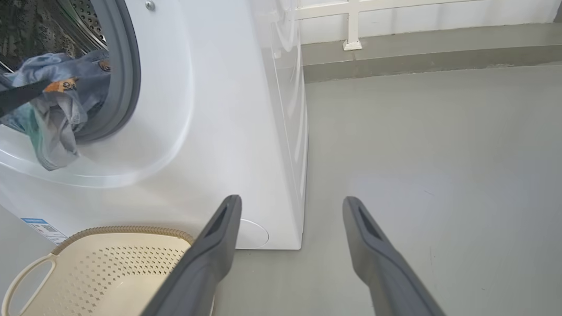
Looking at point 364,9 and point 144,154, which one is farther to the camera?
point 364,9

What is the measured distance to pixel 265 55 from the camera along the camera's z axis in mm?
244

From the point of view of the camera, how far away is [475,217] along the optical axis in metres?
0.479

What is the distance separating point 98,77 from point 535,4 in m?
1.408

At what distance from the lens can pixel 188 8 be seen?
21.2 centimetres

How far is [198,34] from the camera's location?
22.6 cm

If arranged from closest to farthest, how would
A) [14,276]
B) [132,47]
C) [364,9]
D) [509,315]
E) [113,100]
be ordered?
[132,47] → [113,100] → [509,315] → [14,276] → [364,9]

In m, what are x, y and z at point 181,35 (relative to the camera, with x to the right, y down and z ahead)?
(-0.094, -0.116, 0.241)

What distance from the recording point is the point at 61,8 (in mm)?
532

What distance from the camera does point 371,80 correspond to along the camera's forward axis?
92.6cm

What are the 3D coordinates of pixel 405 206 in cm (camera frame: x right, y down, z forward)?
(26.0, 10.0, 52.5)

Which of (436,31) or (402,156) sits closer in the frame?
(402,156)

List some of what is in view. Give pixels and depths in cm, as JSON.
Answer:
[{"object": "washing machine", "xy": [222, 103], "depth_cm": 27.2}]

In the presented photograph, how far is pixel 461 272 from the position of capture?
413 mm

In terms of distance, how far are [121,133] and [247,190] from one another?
7.31 inches

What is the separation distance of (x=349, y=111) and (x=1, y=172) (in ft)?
2.634

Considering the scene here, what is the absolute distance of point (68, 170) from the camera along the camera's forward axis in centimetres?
40.4

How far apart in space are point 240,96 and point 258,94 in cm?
1.9
